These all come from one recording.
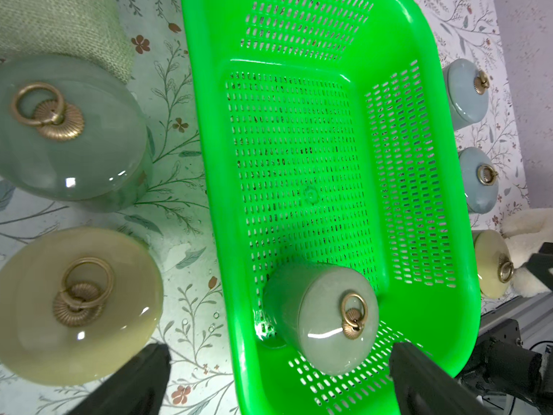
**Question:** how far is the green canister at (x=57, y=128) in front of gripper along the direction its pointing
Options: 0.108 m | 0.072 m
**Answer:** 0.072 m

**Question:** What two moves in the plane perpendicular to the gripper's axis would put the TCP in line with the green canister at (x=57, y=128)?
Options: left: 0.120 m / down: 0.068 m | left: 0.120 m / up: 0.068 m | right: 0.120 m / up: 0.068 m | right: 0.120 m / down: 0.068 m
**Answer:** left: 0.120 m / up: 0.068 m

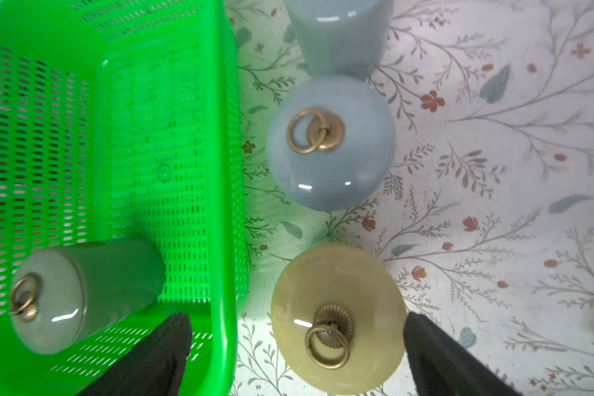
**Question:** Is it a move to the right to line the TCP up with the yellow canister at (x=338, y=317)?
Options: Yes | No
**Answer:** Yes

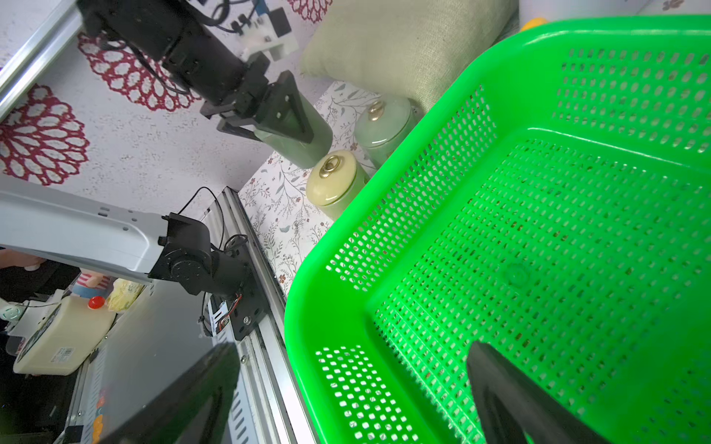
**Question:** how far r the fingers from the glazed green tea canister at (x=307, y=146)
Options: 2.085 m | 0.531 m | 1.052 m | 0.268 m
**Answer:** 0.268 m

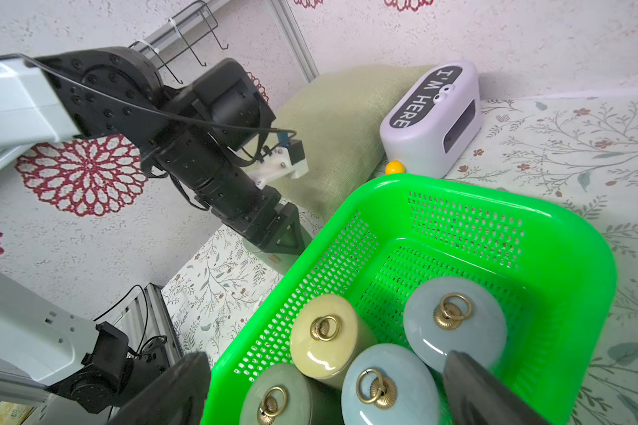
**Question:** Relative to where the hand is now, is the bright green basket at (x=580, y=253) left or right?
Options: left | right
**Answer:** right

